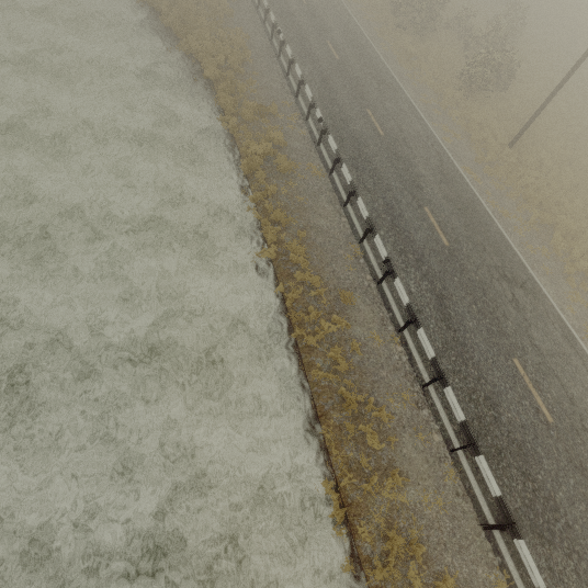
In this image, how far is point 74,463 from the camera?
28.4ft

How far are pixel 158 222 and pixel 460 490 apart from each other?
1334cm

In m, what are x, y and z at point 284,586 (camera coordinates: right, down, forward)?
(-0.22, 7.02, 8.11)

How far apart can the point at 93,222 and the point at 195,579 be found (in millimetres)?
11576

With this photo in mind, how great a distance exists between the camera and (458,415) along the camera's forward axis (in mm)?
10127

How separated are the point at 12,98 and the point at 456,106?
23.8 m

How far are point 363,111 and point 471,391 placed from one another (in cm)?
1542

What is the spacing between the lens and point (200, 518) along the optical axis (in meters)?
8.53

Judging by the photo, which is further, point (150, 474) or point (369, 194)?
point (369, 194)

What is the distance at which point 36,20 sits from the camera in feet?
62.4

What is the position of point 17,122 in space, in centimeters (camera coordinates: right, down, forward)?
(-1134, -699, 1483)

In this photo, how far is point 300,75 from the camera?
18.8 m

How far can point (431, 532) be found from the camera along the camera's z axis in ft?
29.1

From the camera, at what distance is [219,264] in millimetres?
12846

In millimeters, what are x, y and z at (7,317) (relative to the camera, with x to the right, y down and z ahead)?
(-8422, 715, 10374)

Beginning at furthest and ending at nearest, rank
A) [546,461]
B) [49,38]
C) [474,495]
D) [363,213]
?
[49,38]
[363,213]
[546,461]
[474,495]

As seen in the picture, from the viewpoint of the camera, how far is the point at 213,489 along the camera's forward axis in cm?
893

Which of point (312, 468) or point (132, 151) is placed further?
point (132, 151)

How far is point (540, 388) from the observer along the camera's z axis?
11.7m

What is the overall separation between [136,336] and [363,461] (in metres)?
7.62

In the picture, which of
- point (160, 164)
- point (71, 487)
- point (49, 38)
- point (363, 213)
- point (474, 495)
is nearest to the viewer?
point (71, 487)

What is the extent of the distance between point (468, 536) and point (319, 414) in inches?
196
